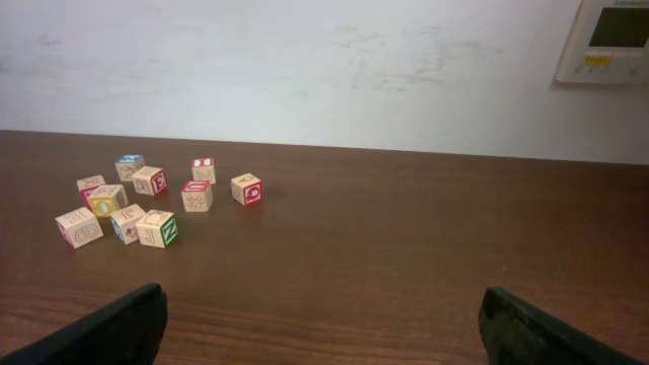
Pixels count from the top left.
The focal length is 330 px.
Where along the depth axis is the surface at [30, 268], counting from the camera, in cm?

Roughly 33.9 cm.

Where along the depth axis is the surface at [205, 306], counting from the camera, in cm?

Roughly 30.2 cm.

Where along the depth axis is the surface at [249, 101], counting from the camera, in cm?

Roughly 60.9 cm.

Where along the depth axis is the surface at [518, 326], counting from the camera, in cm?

Roughly 7.7 cm.

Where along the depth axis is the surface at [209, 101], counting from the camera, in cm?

Roughly 61.5 cm.

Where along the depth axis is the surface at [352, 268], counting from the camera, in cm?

Roughly 35.2 cm.

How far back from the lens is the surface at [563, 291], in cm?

Roughly 33.0 cm.

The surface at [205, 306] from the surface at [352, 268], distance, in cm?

Roughly 15.0 cm.

